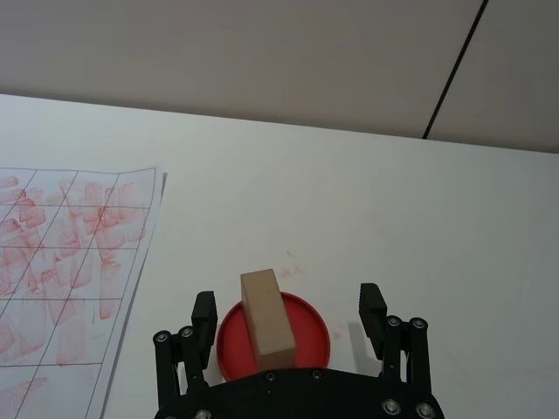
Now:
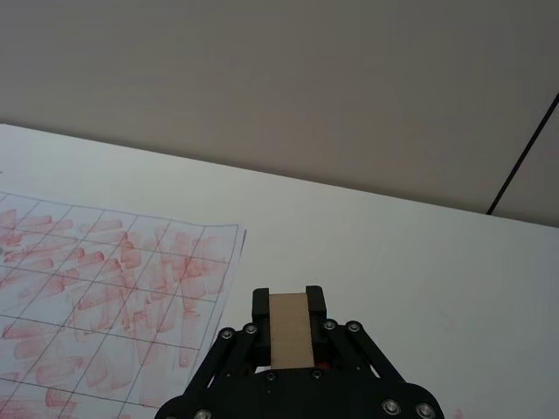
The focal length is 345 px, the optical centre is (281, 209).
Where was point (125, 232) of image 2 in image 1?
[22, 189]
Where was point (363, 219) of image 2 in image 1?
[291, 149]
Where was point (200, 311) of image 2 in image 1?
[120, 260]
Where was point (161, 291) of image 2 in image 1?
[72, 246]
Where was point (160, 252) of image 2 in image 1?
[68, 206]
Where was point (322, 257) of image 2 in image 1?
[251, 191]
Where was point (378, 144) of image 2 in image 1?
[299, 69]
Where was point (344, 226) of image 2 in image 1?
[272, 158]
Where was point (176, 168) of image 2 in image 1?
[80, 115]
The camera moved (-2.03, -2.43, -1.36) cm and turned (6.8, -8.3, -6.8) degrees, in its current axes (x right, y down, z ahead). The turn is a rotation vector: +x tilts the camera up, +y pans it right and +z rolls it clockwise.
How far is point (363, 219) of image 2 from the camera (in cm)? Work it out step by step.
In image 1: (291, 149)
Lens distortion: small
Corrected for the turn = (291, 149) rotated by (-6.8, 8.3, 6.8) degrees = (346, 194)
Parallax in y = 194 − 219 = -25 px
Pixels from centre = 194 − 209 = -15 px
Depth = (focal length × move down − pixels from centre × move ahead) / parallax = (345 × (-2.43) − (-15) × (-1.36)) / (-25) = (-838.35 − 20.4) / (-25) = -858.75 / (-25) = 34.4 cm
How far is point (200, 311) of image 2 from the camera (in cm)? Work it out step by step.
In image 1: (120, 260)
Lens distortion: small
Corrected for the turn = (120, 260) rotated by (-6.8, 8.3, 6.8) degrees = (168, 283)
Parallax in x = 168 − 200 = -32 px
Pixels from centre = 168 − 281 = -113 px
Depth = (focal length × move right − pixels from centre × move ahead) / parallax = (345 × (-2.03) − (-113) × (-1.36)) / (-32) = (-700.35 − 153.68) / (-32) = -854.03 / (-32) = 26.7 cm
